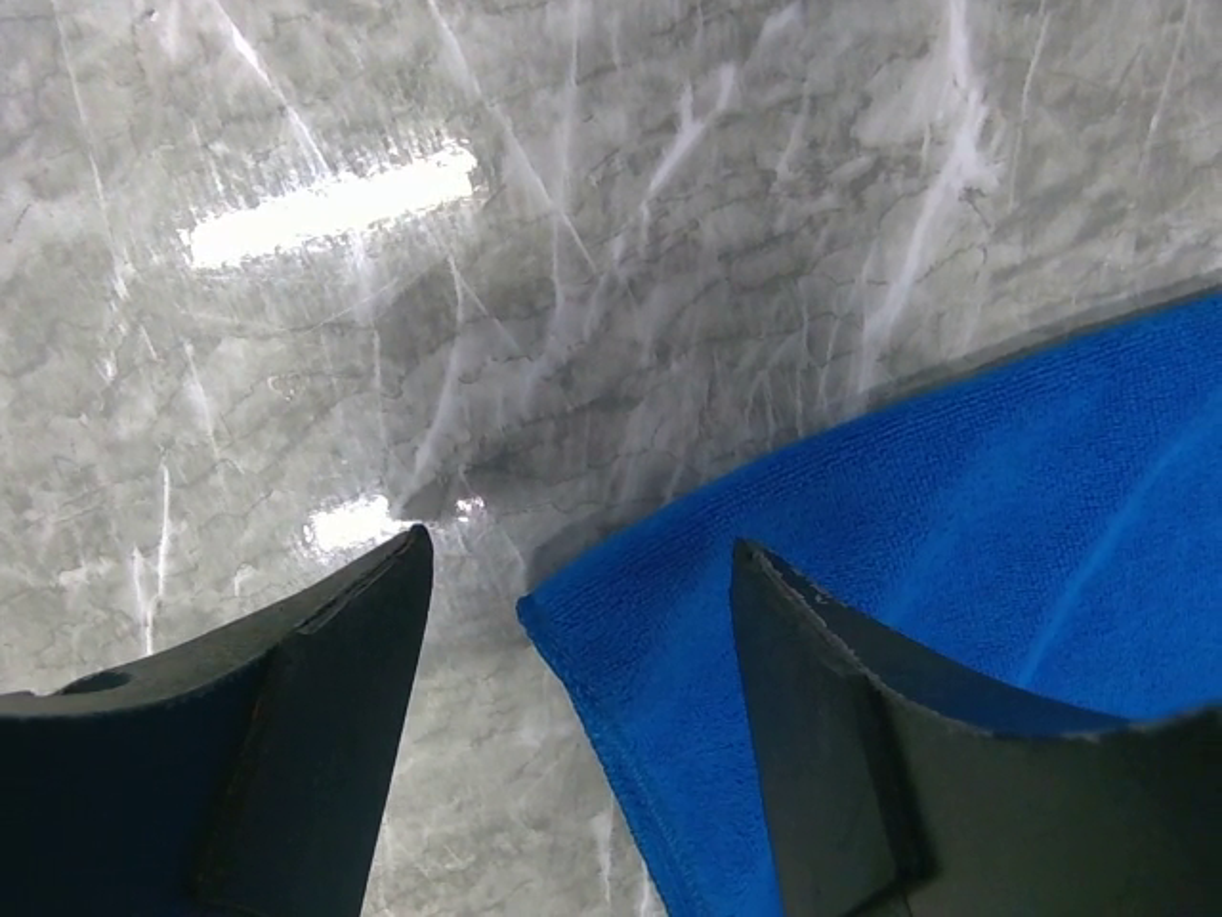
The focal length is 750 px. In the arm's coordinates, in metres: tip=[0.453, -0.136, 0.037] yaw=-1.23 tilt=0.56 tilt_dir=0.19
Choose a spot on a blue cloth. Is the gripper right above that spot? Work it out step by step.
Blue cloth: at (1024, 514)
Going straight down, the gripper lands at: (573, 509)
Gap right in the image ~ 0.105 m
Gap up in the image ~ -0.001 m
Image right, in the arm's axes = (cos(yaw), sin(yaw)) = (cos(-1.23), sin(-1.23)) = (0.334, -0.942)
Image up, in the arm's axes = (-sin(yaw), cos(yaw)) = (0.942, 0.334)
Move = gap right * image right + gap up * image up = 0.105 * (0.334, -0.942) + (-0.001) * (0.942, 0.334) = (0.034, -0.099) m
Goal = tip + move = (0.453, -0.136) + (0.034, -0.099) = (0.487, -0.235) m
Length of the move = sqrt(0.034**2 + (-0.099)**2) = 0.105 m
Lined up (within 0.02 m)? 0.105 >= 0.02, so no
